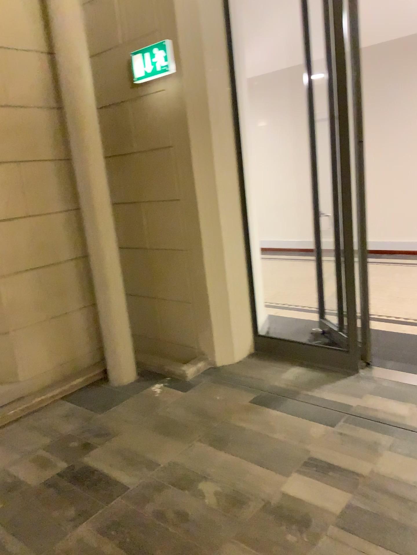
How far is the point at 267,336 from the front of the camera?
3773 mm

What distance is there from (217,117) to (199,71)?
33 cm

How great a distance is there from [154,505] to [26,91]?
2880 mm

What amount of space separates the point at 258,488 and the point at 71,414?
1.45 metres

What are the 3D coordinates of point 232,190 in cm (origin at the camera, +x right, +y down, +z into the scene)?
(19, -61, 351)

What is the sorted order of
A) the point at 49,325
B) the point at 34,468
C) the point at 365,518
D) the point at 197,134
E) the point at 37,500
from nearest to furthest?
the point at 365,518, the point at 37,500, the point at 34,468, the point at 197,134, the point at 49,325

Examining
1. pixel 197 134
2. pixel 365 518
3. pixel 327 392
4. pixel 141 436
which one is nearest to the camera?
pixel 365 518

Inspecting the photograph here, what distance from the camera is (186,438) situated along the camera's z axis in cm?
265

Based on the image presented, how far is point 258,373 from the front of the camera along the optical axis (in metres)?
3.40

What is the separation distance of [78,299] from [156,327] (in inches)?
27.2

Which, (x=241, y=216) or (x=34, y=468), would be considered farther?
(x=241, y=216)

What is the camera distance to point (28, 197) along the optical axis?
11.2ft

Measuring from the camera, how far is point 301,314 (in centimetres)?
470

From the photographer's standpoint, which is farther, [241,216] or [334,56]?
[241,216]

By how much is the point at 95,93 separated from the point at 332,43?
6.26 feet

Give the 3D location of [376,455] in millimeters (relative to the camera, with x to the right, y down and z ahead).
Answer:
(845, 925, 2324)

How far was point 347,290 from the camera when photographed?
319cm

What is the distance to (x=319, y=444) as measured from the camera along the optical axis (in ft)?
8.05

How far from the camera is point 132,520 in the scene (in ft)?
6.71

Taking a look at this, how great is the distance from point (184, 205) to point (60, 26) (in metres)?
1.42

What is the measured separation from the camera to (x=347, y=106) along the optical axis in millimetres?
2924

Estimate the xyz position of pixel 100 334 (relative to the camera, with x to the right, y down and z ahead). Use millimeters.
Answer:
(-881, 512, 3787)

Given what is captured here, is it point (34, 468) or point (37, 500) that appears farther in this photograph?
point (34, 468)
